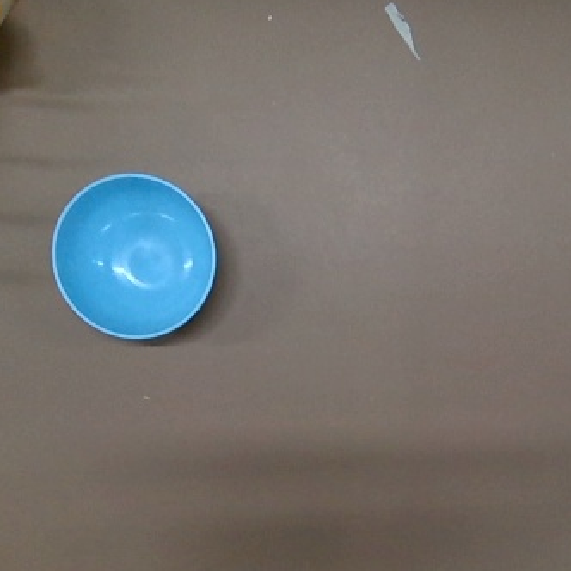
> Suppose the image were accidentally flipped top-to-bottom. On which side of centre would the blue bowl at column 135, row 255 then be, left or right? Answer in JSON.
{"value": "left"}
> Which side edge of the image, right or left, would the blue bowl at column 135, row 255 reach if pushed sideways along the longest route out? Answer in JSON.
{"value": "right"}
